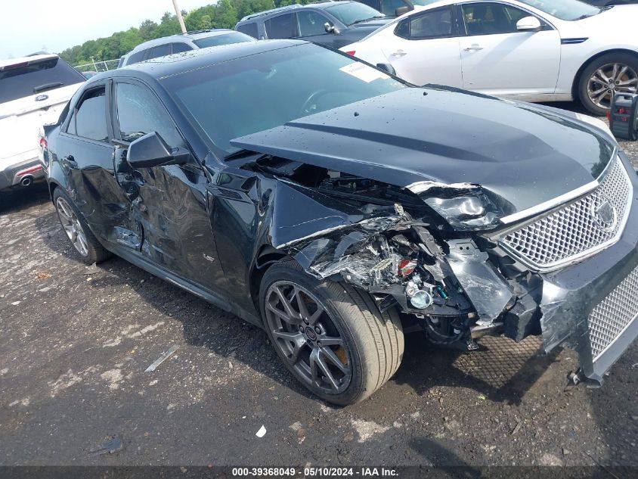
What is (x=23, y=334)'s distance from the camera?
4545 mm

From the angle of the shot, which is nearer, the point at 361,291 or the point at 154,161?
the point at 361,291

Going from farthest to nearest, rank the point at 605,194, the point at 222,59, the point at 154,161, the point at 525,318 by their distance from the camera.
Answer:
the point at 222,59
the point at 154,161
the point at 605,194
the point at 525,318

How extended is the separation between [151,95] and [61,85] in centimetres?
520

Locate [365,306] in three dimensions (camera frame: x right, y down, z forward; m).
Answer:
(0.21, 0.31, 2.63)

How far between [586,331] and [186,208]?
2.26m

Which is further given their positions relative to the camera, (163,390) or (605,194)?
(163,390)

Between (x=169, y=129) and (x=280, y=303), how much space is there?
1.32 m

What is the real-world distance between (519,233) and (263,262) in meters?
1.30

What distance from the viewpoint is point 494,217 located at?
2.36 meters

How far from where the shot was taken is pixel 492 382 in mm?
2938

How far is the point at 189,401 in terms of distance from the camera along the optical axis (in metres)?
3.31

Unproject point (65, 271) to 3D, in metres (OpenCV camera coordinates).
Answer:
(-2.49, 0.31, 5.61)

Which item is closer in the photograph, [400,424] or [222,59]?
[400,424]

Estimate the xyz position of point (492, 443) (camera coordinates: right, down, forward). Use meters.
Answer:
(0.78, 0.92, 2.57)

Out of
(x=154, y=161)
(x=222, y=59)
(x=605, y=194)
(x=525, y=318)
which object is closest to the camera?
(x=525, y=318)

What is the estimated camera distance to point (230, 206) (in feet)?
10.1

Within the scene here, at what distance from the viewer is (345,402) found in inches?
115

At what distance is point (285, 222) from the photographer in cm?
268

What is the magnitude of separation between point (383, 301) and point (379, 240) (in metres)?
0.28

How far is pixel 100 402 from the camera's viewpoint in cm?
348

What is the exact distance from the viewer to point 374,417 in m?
2.87

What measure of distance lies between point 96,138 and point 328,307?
276 cm
